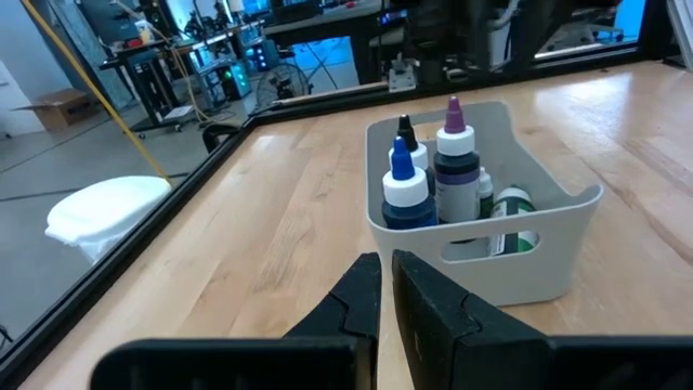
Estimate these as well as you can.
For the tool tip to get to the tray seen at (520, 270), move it 10 centimetres right, 6 centimetres down and 9 centimetres forward.
